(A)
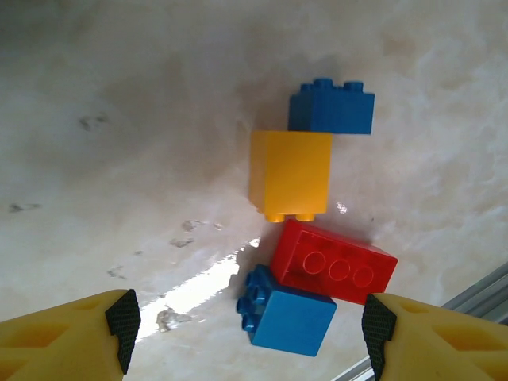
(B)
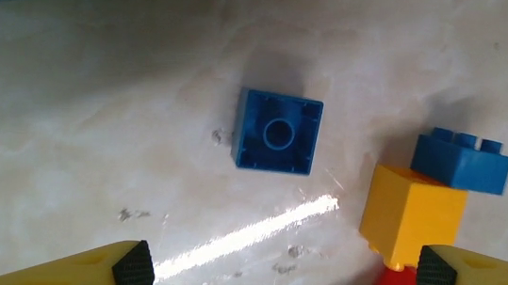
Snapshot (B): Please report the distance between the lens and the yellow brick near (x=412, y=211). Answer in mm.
163 millimeters

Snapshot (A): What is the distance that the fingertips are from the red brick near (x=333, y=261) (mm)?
85 millimeters

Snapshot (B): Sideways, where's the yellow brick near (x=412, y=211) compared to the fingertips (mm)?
Right 56 millimeters

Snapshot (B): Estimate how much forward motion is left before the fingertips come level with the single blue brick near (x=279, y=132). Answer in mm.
67 millimeters

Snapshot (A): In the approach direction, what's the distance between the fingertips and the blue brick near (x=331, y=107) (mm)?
75 millimeters

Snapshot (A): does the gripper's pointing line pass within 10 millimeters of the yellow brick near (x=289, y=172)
No

